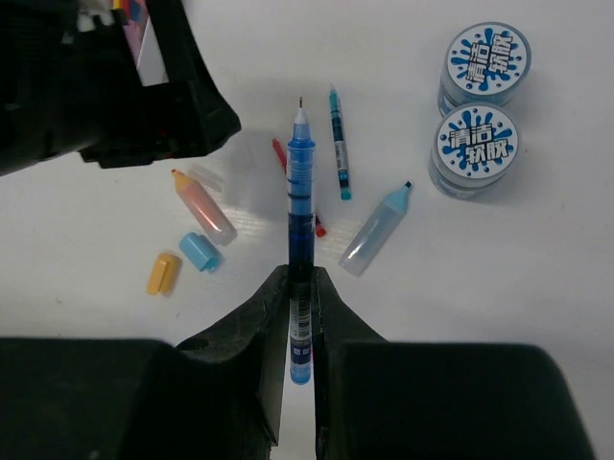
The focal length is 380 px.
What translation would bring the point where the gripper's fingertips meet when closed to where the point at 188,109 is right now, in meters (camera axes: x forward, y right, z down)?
(0.096, -0.077, -0.096)

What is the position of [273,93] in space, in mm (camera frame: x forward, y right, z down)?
(407, -45, -145)

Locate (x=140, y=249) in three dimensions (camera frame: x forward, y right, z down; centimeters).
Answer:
(42.6, -19.9, 2.6)

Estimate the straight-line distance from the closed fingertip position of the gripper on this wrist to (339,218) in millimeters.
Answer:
230

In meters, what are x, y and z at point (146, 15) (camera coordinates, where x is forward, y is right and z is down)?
(0.440, -0.200, -0.250)

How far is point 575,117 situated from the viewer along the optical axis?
0.334 meters

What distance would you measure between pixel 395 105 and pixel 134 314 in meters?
0.360

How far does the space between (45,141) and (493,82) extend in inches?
11.75

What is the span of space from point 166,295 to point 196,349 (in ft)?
1.227

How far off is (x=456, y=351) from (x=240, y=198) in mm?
384

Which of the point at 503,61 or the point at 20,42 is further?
the point at 503,61

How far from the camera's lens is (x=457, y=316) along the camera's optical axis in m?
0.340

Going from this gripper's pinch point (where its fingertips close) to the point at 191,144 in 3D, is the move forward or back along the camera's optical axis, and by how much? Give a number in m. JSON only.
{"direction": "forward", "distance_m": 0.107}

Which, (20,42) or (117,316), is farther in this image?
(117,316)

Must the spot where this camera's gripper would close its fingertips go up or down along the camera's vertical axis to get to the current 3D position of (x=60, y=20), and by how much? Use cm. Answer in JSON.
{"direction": "up", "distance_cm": 10.1}

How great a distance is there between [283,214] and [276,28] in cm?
21.0

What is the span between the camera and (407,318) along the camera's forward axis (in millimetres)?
350

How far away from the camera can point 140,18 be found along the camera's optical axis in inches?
17.09

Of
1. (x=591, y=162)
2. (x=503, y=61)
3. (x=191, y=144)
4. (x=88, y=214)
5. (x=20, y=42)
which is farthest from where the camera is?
(x=88, y=214)

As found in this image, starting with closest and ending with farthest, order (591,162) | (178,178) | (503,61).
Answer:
(503,61) → (591,162) → (178,178)

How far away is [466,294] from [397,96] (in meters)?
0.203

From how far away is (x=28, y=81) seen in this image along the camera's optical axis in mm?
150

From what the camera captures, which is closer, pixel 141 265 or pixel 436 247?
pixel 436 247

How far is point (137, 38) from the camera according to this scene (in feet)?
1.416

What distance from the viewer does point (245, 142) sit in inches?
16.11

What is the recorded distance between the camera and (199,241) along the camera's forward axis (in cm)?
39.5

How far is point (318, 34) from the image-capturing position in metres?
0.403
